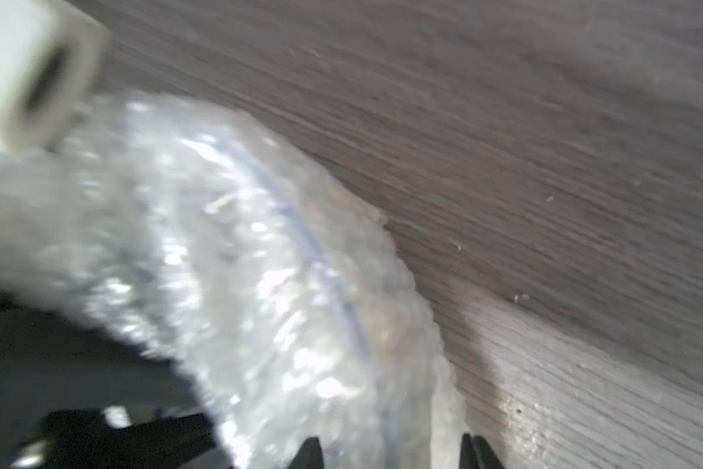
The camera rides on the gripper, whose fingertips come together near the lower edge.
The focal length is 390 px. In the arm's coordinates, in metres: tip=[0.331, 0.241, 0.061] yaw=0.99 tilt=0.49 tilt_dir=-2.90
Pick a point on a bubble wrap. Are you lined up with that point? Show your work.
Bubble wrap: at (174, 231)
Spot straight below the gripper: (455, 367)
Gap right in the image ≈ -0.052 m
Gap up in the image ≈ 0.050 m
Image right, in the arm's axes = (cos(yaw), sin(yaw)) = (cos(0.99), sin(0.99)) = (0.549, 0.836)
Image up, in the arm's axes = (-sin(yaw), cos(yaw)) = (-0.836, 0.549)
Move = gap right × image right + gap up × image up = -0.052 × (0.549, 0.836) + 0.050 × (-0.836, 0.549) = (-0.070, -0.016) m
Goal = tip + move = (0.331, 0.241) + (-0.070, -0.016) = (0.261, 0.225) m
Distance to move = √((-0.070)² + (-0.016)²) = 0.072 m
Lined up (within 0.02 m)? 0.072 ≥ 0.02, so no
